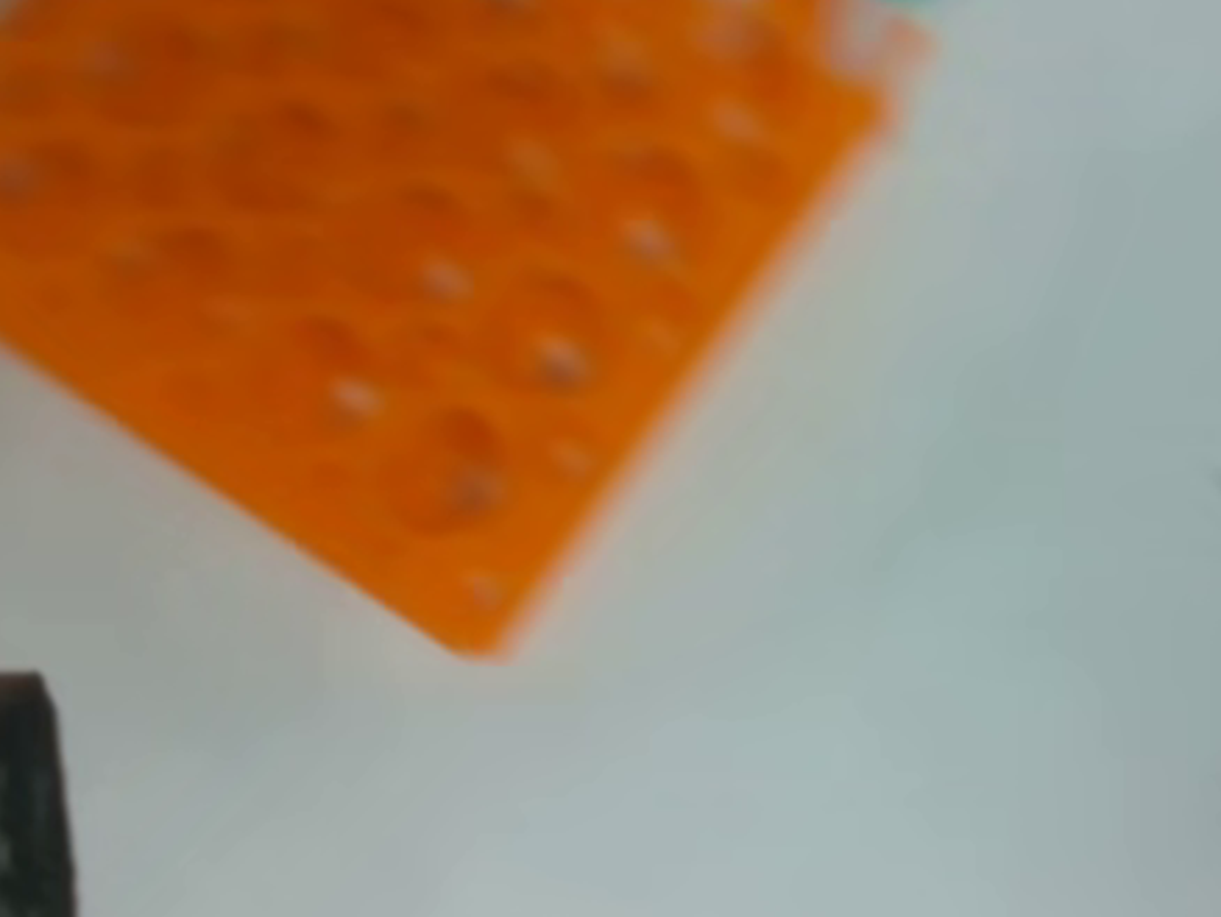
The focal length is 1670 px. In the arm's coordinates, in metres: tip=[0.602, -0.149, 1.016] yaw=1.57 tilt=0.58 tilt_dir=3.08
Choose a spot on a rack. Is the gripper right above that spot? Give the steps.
Rack: pixel (319, 216)
Where the gripper would land: (616, 713)
Error right in the image ~ -0.065 m
Error up in the image ~ 0.107 m
Image right, in the arm's axes = (cos(yaw), sin(yaw)) = (cos(1.57), sin(1.57)) = (0.001, 1.000)
Image up, in the arm's axes = (-sin(yaw), cos(yaw)) = (-1.000, 0.001)
Move = error right * image right + error up * image up = -0.065 * (0.001, 1.000) + 0.107 * (-1.000, 0.001) = (-0.107, -0.065) m
New position = tip + move = (0.602, -0.149) + (-0.107, -0.065) = (0.495, -0.214) m
Length of the move = sqrt((-0.107)**2 + (-0.065)**2) = 0.125 m
Lined up (within 0.02 m)? 0.125 >= 0.02, so no
